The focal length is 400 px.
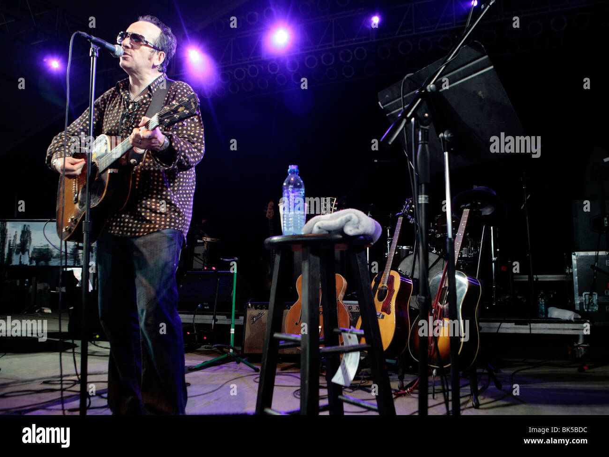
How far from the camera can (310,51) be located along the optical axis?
616 cm

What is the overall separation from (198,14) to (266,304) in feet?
16.5

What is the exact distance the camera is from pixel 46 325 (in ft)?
22.9

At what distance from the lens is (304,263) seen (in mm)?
1583

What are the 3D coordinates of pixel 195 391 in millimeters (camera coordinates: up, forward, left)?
(-1268, 3092, 849)

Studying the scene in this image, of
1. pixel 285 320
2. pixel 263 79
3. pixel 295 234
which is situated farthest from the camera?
pixel 263 79

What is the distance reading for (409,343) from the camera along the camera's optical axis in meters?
3.42

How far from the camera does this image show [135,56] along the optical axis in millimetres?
2063

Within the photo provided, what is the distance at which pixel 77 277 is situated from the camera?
18.5ft

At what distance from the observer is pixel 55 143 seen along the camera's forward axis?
2.28 m

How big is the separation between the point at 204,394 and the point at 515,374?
2.95 metres

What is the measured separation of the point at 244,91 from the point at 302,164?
174 cm

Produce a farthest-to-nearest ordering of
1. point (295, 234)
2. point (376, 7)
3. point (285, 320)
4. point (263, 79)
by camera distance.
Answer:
point (263, 79), point (376, 7), point (285, 320), point (295, 234)

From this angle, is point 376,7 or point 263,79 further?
point 263,79

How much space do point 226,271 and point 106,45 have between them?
4.11m

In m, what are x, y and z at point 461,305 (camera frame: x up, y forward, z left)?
(-0.56, 2.92, -1.15)

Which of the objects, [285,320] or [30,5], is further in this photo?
[30,5]

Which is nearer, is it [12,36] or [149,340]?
[149,340]

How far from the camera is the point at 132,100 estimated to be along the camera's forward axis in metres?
2.16

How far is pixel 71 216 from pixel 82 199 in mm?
144

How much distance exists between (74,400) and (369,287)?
7.81 feet

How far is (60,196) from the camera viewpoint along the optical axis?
225 cm

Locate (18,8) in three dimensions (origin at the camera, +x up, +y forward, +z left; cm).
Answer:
(329, 596, 428)
